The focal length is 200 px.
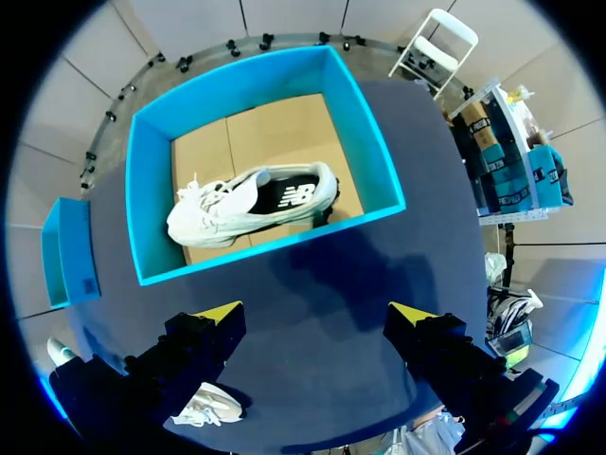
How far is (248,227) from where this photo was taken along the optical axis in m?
0.260

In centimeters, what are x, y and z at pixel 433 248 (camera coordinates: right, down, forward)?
(24.6, 3.3, 37.1)

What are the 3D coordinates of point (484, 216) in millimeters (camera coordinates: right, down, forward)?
(1201, -119, 1055)

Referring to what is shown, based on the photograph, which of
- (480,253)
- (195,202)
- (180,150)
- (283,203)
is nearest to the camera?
(195,202)

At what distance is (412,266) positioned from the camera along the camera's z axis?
0.366 metres

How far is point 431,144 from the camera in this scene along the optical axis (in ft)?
1.246

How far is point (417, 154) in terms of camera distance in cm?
37.5

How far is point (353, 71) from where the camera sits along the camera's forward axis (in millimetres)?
1205

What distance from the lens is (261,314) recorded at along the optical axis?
1.114ft

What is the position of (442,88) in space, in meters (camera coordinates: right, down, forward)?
(1.057, -1.214, 1.090)

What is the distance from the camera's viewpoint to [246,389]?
32.9cm

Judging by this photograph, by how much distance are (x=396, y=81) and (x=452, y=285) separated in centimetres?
53.1

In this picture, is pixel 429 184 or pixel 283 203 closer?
pixel 283 203

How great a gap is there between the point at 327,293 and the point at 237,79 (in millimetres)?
416

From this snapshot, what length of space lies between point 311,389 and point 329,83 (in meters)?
0.621

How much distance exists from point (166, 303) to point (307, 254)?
333 millimetres

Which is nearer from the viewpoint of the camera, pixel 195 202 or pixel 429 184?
pixel 195 202

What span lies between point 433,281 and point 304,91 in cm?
48.5

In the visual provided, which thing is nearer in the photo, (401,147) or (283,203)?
(283,203)

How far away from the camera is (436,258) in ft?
1.218

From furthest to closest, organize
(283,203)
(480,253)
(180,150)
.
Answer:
(480,253) → (180,150) → (283,203)

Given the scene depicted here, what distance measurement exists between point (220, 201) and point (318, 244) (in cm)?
18.2

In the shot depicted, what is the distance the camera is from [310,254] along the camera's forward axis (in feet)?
1.148
